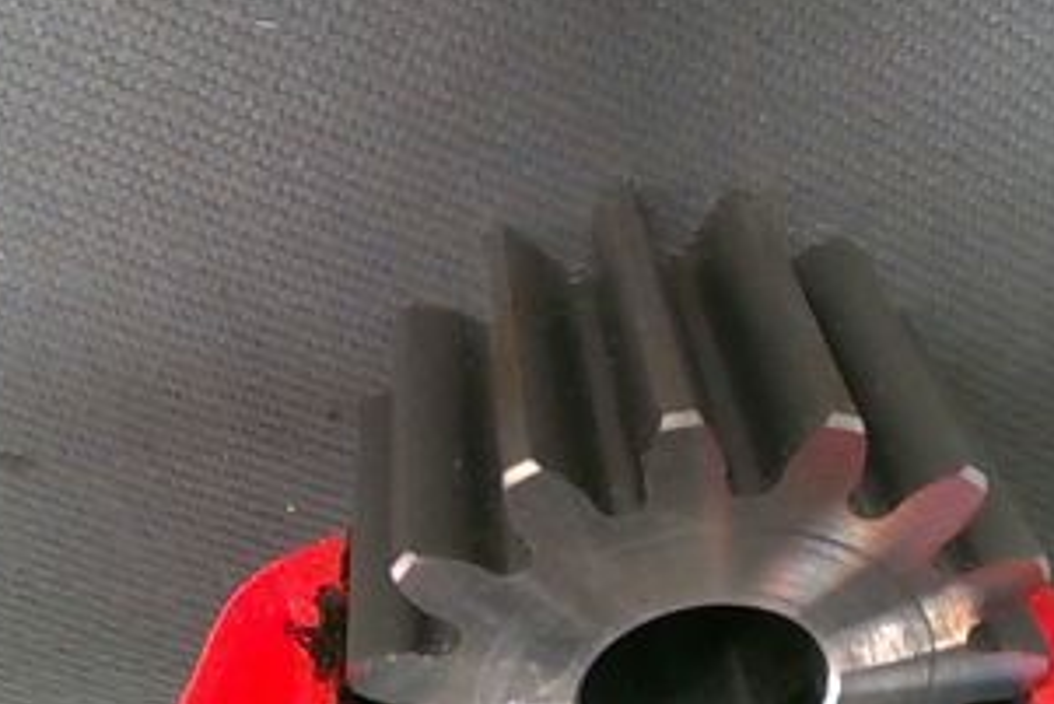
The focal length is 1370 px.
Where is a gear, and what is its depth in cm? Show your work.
Location: (691, 565)
Edges: (351, 556), (1038, 556)
Size in pixels = 1038 - 351 = 687 px
Physical size: about 3.9 cm
Distance = focal length * physical size / size in pixels = 1370 * 3.9 / 687 = 7.8 cm
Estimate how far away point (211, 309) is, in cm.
9.2
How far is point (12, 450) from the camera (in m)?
0.097
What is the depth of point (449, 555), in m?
0.071
